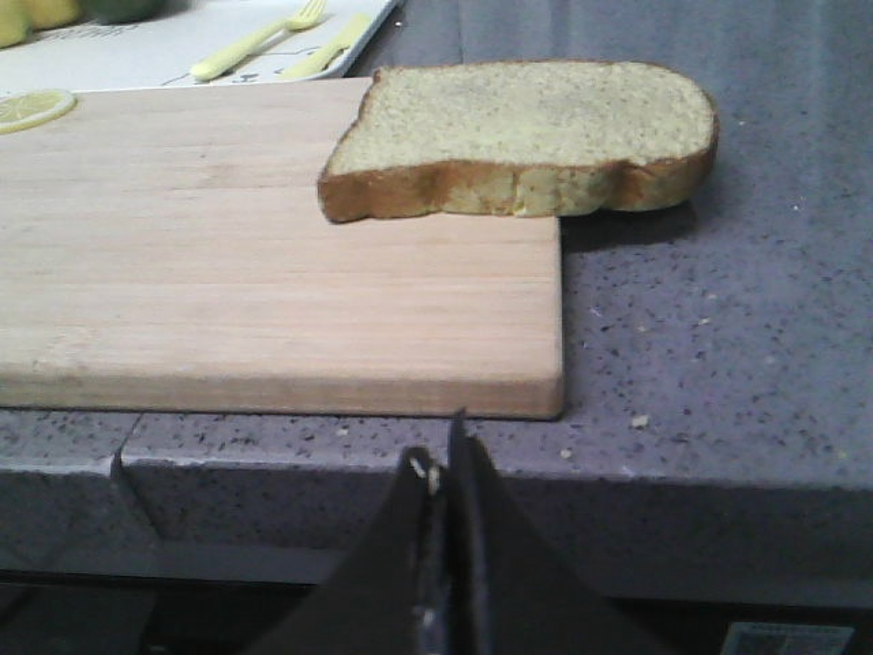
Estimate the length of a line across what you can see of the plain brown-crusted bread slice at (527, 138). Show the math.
Actual size ≈ 13.8 cm
Edges: (338, 144), (716, 133)
Apparent size = √((716 - 338)² + (144 - 133)²) = 378 px
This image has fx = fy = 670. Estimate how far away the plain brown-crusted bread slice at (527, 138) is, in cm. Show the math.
Distance from the camera = focal length × actual size / apparent size = 670 × 13.8 / 378 = 24.5 cm
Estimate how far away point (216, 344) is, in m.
0.19
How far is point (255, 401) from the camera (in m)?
0.19
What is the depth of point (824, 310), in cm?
20.3
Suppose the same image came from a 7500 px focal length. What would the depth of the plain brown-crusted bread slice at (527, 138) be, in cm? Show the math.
Distance from the camera = focal length × actual size / apparent size = 7500 × 13.8 / 378 = 273.8 cm
